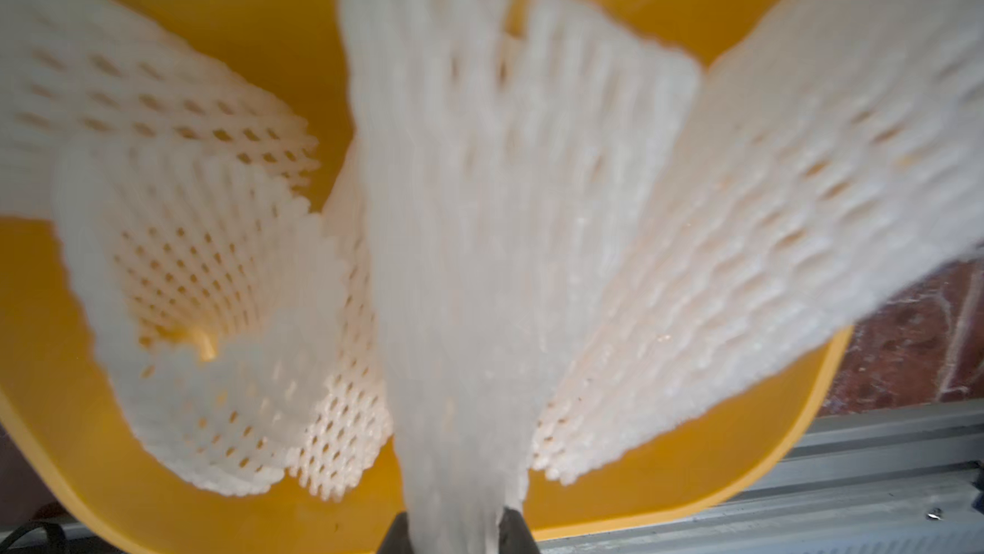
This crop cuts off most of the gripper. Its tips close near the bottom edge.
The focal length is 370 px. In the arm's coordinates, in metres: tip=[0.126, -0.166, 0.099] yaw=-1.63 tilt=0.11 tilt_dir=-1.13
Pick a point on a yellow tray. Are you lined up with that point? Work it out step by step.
Yellow tray: at (223, 18)
Going straight down, the gripper lands at: (457, 531)
Offset right in the image ≈ -0.047 m
Offset up in the image ≈ 0.108 m
Image right, in the arm's axes = (cos(yaw), sin(yaw)) = (cos(-1.63), sin(-1.63)) = (-0.059, -0.998)
Image up, in the arm's axes = (-sin(yaw), cos(yaw)) = (0.998, -0.059)
Move = offset right × image right + offset up × image up = -0.047 × (-0.059, -0.998) + 0.108 × (0.998, -0.059) = (0.111, 0.041) m
Target = tip + move = (0.126, -0.166) + (0.111, 0.041) = (0.237, -0.125) m
Distance to move = √(0.111² + 0.041²) = 0.118 m
Lined up (within 0.02 m)? 0.118 ≥ 0.02, so no
